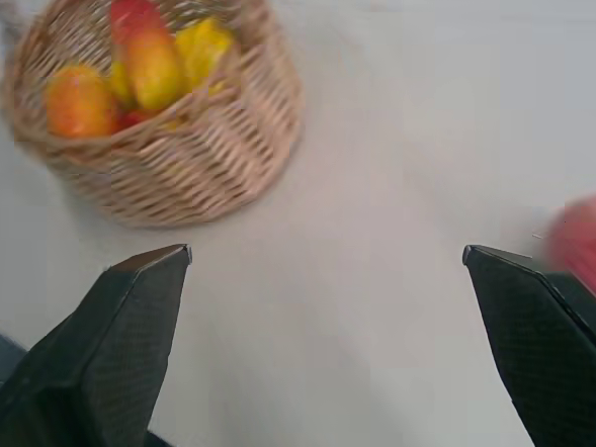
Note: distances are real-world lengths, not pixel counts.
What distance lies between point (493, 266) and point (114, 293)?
7.7 cm

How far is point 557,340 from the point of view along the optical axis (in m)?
0.066

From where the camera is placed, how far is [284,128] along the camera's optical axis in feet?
0.906

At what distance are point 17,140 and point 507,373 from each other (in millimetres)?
296

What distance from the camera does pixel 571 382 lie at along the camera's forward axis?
0.207ft

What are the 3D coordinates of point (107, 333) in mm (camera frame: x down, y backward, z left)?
(17, -61, 29)

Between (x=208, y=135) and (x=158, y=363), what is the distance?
0.555 ft

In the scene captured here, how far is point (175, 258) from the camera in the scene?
0.094 m

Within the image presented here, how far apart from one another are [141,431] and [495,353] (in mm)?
75

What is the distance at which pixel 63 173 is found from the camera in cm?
24.6

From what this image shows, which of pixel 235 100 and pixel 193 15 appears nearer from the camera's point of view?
pixel 235 100

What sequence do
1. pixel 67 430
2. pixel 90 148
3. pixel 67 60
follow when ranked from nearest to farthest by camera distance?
pixel 67 430 → pixel 90 148 → pixel 67 60

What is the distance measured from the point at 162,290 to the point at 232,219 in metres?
0.216

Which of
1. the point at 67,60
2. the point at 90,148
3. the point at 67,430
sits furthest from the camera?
the point at 67,60

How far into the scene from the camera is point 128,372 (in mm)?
67

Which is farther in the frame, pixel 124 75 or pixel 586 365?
pixel 124 75

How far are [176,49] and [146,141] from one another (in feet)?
0.343

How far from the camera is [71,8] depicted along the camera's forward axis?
1.035 ft

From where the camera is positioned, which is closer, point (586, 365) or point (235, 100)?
point (586, 365)

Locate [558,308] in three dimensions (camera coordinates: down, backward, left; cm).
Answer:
(1.4, -6.6, -4.3)

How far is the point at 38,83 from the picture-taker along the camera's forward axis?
0.995 ft

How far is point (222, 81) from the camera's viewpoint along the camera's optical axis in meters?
0.223

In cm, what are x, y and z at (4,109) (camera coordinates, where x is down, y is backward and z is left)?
(-7.6, -26.6, 19.7)
